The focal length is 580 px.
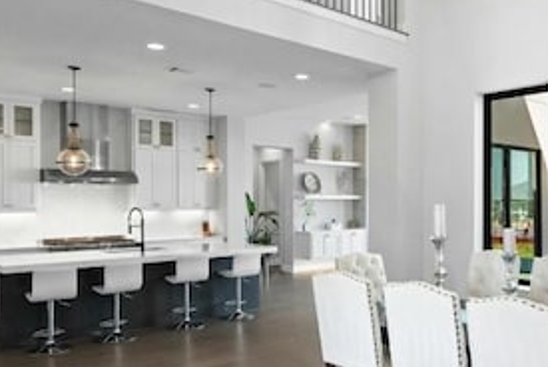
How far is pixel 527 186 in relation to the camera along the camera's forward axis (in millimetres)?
5172

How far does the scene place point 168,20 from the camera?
14.8 feet

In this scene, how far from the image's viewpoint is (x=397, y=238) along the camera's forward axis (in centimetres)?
571

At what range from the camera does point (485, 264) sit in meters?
4.07

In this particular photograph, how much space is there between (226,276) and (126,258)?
49.3 inches

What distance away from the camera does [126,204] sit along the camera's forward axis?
930 centimetres

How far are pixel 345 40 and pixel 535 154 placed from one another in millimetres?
2069

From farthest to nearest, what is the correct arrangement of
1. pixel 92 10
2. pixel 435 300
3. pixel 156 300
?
pixel 156 300 → pixel 92 10 → pixel 435 300

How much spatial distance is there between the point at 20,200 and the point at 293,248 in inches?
186

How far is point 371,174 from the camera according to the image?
605cm

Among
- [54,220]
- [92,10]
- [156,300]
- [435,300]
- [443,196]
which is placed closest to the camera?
[435,300]

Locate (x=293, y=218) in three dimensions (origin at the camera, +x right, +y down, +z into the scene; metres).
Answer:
(0.45, 0.68, 11.26)

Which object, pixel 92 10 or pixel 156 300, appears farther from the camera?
pixel 156 300

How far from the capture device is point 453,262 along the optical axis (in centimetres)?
548

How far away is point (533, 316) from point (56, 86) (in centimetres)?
666

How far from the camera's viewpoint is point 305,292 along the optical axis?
8883 millimetres

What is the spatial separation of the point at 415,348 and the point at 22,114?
6.92 metres

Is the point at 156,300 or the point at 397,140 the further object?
the point at 156,300

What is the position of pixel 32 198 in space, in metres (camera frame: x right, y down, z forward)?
(-3.03, 0.21, 8.25)

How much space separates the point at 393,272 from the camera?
5.73 metres

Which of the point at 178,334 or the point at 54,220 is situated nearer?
the point at 178,334

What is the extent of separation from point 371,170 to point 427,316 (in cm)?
355

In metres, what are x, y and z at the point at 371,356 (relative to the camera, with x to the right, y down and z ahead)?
(0.53, 0.92, 2.99)
